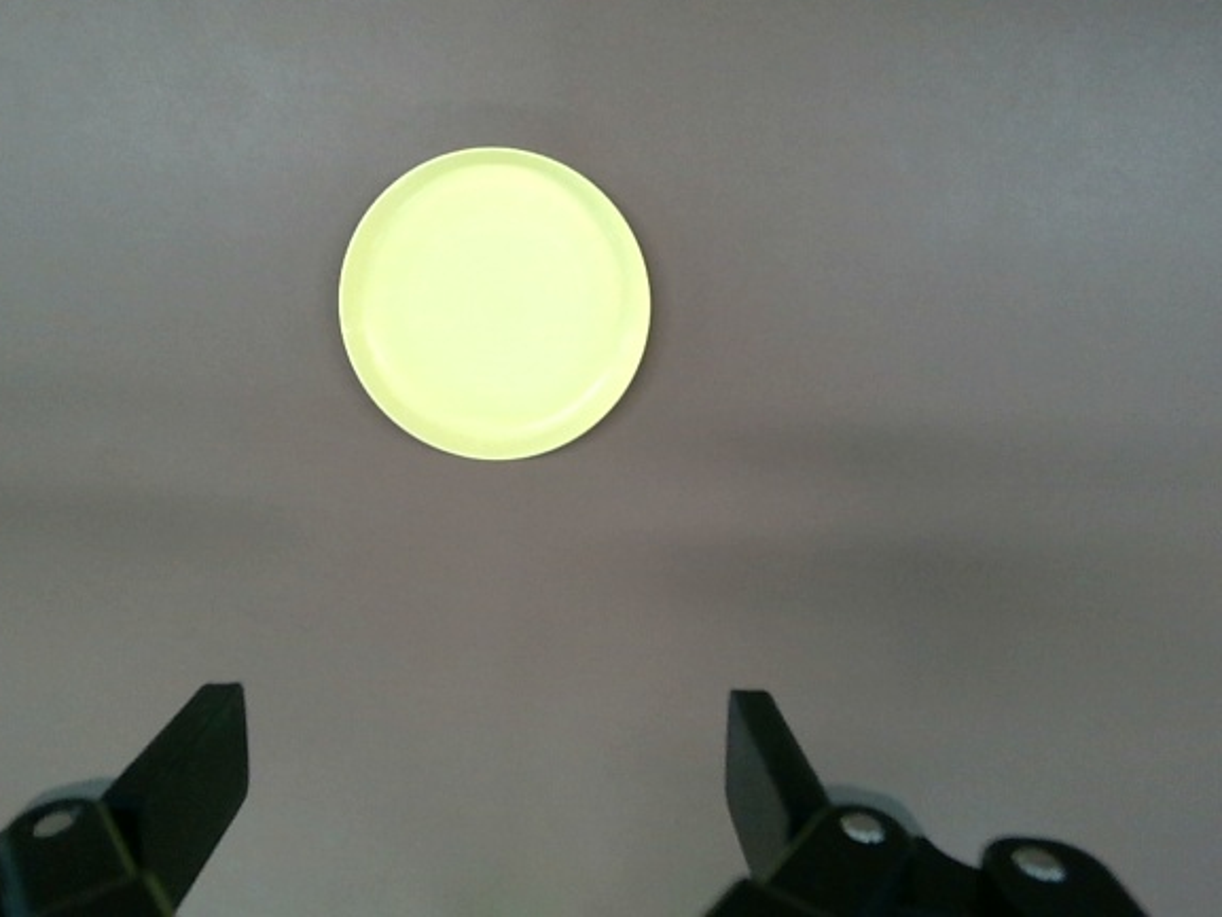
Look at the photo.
### Estimate the camera's range to the yellow plate. Measure in m. Format: JSON
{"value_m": 0.502}

### The yellow plate: how wide (m)? Format: JSON
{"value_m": 0.187}

